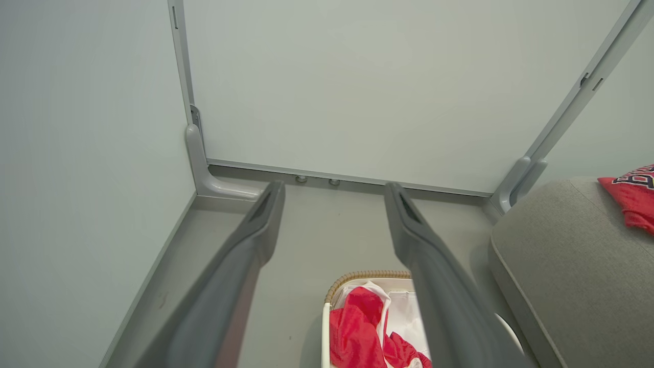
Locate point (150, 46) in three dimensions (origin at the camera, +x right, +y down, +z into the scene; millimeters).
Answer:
(-262, -191, 357)

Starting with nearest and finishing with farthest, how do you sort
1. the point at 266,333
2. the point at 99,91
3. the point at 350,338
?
the point at 99,91
the point at 350,338
the point at 266,333

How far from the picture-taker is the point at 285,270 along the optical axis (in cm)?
57.6

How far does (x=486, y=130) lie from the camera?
0.692 m

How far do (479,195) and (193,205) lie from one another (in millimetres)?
904

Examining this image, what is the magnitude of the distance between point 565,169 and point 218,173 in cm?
112.6

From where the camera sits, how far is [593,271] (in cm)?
38.2

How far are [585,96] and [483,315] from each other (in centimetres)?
92.5

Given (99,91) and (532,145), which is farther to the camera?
(532,145)

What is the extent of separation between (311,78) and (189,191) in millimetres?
389

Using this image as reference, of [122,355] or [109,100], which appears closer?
[109,100]

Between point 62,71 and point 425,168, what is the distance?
0.782m

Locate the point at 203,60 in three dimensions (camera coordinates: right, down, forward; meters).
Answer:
(-0.279, -0.258, 0.549)

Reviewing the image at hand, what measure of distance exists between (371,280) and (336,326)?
0.104 m

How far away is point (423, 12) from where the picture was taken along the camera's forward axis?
51.4 centimetres

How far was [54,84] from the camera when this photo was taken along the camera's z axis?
0.716ft

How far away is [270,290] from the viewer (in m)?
0.535

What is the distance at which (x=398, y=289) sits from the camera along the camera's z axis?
0.462 m

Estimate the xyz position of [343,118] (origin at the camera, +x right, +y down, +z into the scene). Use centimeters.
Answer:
(4.1, -14.9, 65.4)

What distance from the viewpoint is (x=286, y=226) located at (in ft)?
2.214

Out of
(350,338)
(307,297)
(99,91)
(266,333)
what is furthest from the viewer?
(307,297)

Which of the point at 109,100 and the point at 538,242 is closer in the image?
the point at 109,100

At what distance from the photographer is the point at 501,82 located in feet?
2.009
